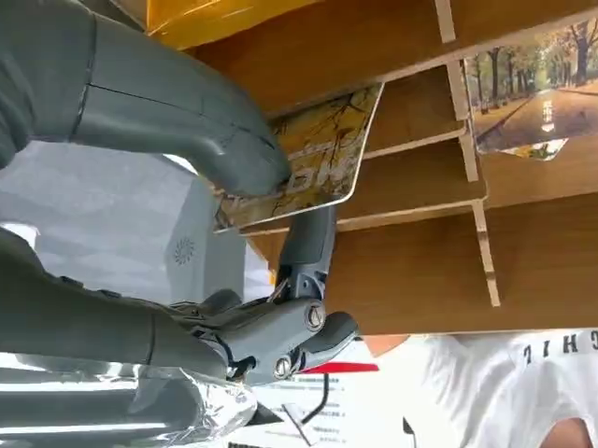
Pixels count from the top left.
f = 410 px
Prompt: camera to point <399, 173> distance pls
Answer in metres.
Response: 0.186 metres

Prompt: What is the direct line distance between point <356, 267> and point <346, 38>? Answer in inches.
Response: 5.8 inches

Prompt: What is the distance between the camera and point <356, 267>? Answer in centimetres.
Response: 26.3 centimetres

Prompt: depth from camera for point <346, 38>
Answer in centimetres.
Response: 15.7 centimetres

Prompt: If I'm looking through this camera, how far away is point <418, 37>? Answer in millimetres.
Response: 141 millimetres

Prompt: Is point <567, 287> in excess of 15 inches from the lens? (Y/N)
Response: N

